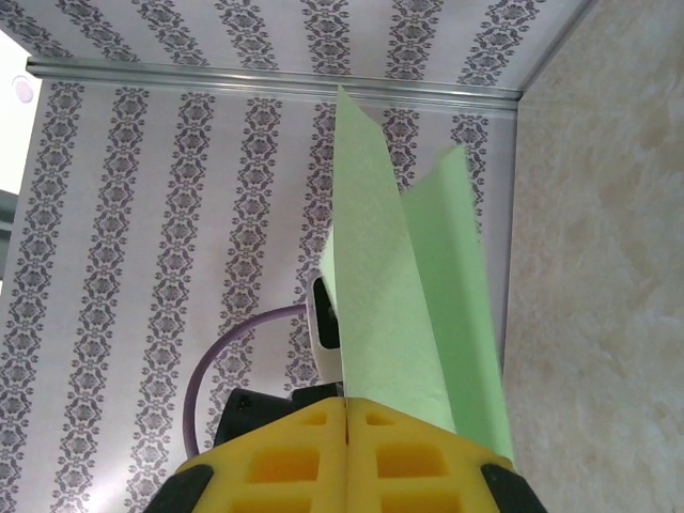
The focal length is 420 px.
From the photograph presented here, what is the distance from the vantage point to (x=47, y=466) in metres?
0.783

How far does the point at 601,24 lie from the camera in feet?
1.563

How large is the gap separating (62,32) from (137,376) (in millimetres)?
633

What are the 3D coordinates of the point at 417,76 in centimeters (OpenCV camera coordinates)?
(13.7, -33.8, 76.5)

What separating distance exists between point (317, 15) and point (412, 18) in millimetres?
143

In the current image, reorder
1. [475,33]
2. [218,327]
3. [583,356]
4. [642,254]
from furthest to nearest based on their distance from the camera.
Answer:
[218,327], [475,33], [583,356], [642,254]

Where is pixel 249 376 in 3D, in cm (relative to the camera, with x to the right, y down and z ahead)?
(-17.0, 21.2, 77.1)

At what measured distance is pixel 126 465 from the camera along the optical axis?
0.775m

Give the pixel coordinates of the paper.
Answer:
(385, 310)

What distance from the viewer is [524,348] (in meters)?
0.614

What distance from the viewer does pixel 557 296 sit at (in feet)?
1.724

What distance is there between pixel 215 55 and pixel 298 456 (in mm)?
833

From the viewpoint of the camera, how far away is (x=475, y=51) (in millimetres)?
681

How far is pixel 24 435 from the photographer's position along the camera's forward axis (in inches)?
31.05

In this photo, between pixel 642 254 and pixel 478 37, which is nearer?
pixel 642 254

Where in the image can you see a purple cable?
(196, 382)

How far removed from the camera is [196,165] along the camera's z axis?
820 millimetres

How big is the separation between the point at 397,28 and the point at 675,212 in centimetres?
48.5
